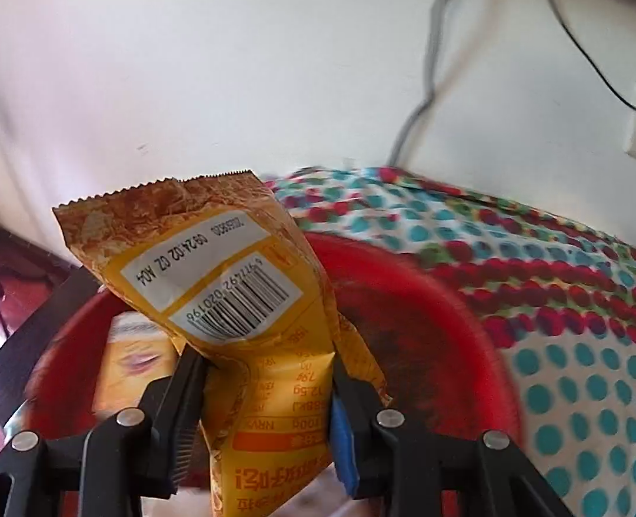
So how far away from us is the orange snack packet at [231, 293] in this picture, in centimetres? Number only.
9.6
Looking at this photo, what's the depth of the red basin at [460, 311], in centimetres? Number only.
24.5
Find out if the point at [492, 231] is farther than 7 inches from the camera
yes
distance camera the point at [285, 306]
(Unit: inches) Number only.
4.0
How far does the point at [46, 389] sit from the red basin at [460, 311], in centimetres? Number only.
30.2
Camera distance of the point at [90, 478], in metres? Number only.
0.047
